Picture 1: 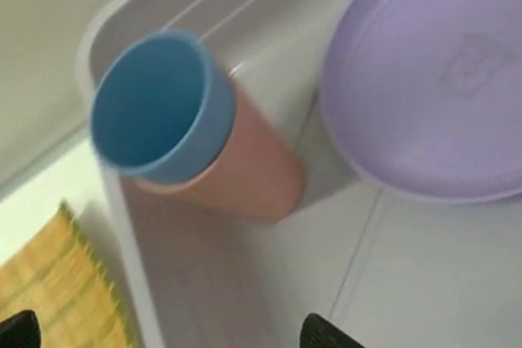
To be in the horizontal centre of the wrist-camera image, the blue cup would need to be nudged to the right.
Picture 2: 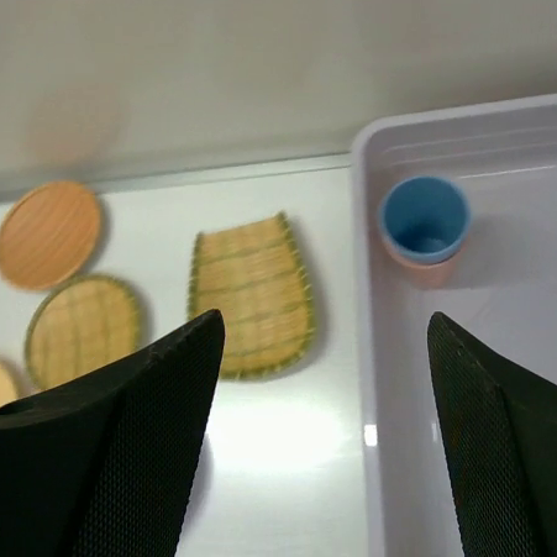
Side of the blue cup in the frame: right.
